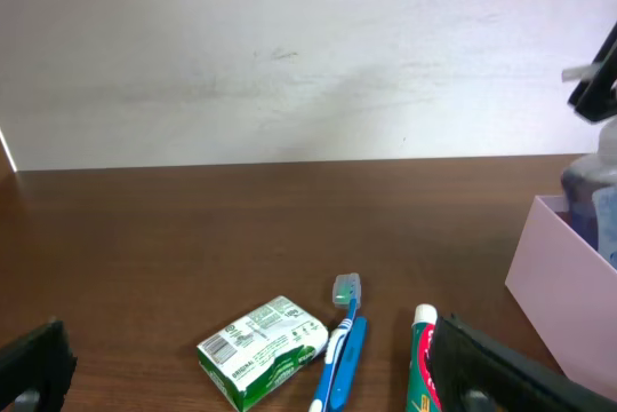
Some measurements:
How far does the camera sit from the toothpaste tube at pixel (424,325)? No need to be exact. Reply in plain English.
The camera is separated from the toothpaste tube at pixel (424,325) by 28 cm.
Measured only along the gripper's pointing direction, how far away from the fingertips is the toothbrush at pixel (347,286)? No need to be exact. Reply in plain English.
The toothbrush at pixel (347,286) lies ahead of the gripper tips, along the gripper axis, by 19 cm.
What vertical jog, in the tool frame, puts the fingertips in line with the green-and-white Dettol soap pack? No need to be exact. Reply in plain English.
The vertical component of the green-and-white Dettol soap pack's offset from the gripper axis, in the wrist image, is 13 cm down.
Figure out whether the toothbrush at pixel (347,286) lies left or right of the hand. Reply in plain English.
To grasp the toothbrush at pixel (347,286), the jaws have to slide right.
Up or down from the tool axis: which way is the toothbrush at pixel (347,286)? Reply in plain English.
For pointing at the toothbrush at pixel (347,286), the required vertical shift in gripper coordinates is down.
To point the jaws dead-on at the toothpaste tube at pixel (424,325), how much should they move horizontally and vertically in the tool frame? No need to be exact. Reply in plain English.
Aligning the claw with the toothpaste tube at pixel (424,325) in the gripper's own frame takes 13 cm right and 13 cm down.
